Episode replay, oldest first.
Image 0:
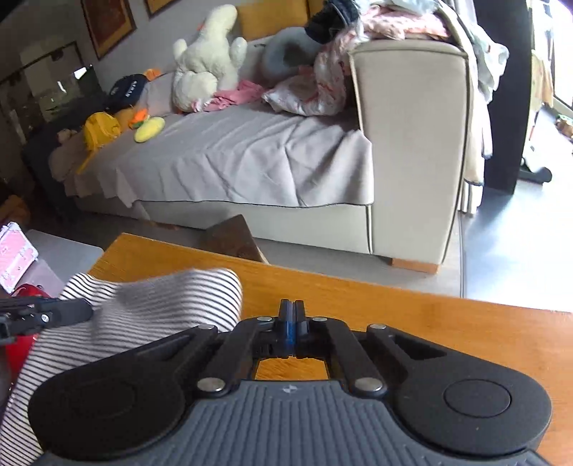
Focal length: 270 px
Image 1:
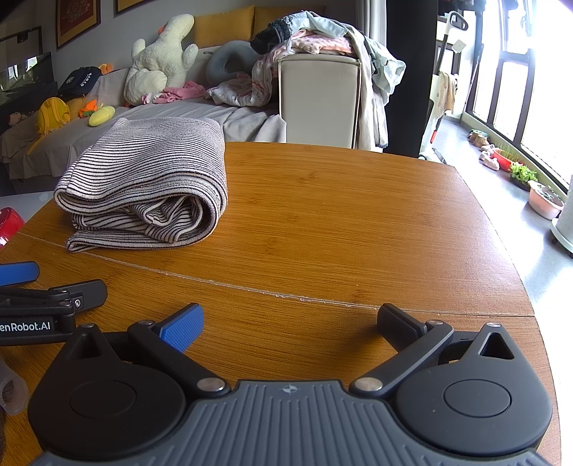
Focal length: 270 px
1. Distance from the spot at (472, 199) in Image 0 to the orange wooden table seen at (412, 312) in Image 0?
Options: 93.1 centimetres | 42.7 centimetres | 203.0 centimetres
93.1 centimetres
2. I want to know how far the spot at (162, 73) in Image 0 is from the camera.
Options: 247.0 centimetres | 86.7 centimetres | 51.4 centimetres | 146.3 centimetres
146.3 centimetres
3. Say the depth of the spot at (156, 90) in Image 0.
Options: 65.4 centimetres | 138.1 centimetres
138.1 centimetres
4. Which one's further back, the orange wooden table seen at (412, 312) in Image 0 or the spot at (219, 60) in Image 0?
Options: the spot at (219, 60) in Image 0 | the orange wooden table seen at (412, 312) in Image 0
the spot at (219, 60) in Image 0
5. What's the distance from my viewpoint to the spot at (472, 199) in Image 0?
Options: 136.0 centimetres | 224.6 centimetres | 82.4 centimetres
82.4 centimetres
